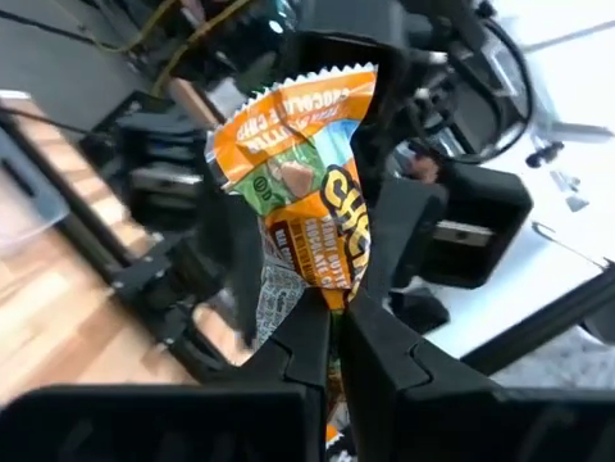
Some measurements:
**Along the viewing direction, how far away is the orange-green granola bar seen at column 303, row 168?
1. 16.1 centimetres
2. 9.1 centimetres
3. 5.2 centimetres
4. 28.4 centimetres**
2. 9.1 centimetres

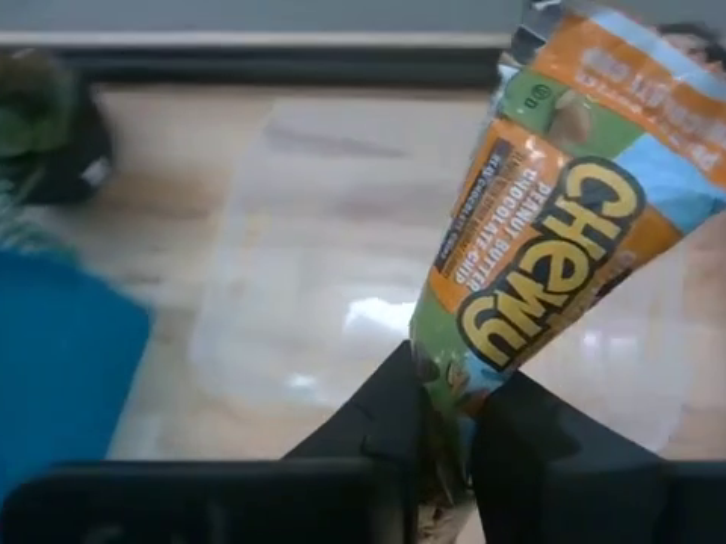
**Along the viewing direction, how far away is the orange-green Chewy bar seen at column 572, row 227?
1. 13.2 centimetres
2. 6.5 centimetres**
2. 6.5 centimetres

